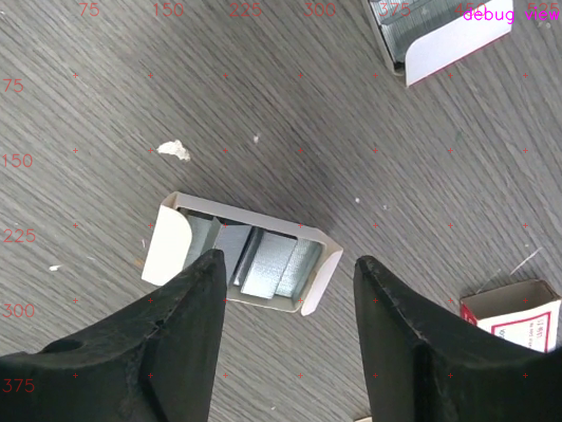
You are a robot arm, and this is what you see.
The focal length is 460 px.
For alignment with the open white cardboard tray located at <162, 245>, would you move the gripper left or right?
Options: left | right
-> left
